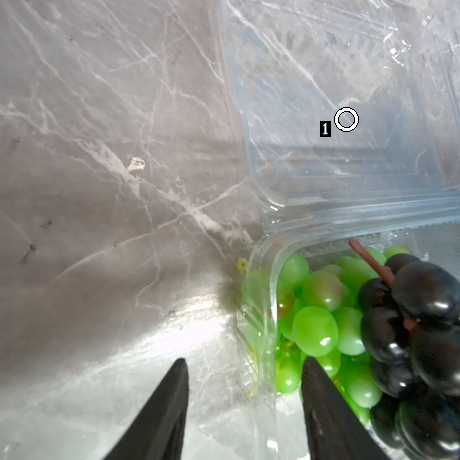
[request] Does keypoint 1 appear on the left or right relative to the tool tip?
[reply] right
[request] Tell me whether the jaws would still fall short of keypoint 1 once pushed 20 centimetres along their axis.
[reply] no
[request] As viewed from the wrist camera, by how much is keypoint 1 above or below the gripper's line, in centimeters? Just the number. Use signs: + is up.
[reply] 7
